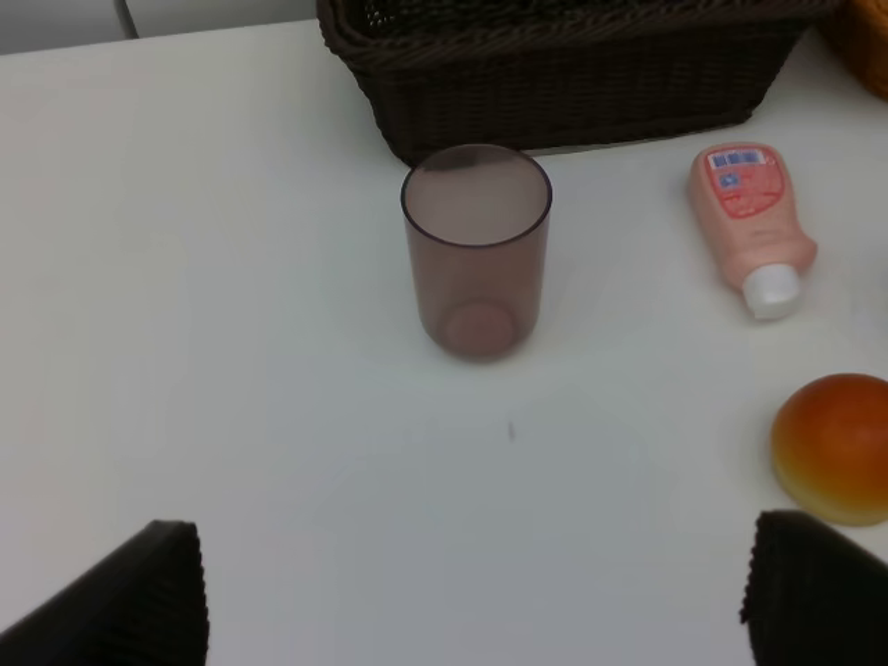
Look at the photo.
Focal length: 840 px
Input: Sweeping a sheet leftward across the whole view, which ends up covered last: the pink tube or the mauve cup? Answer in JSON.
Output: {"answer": "the mauve cup"}
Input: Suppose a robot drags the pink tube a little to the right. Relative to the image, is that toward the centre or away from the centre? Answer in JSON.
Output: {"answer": "away from the centre"}
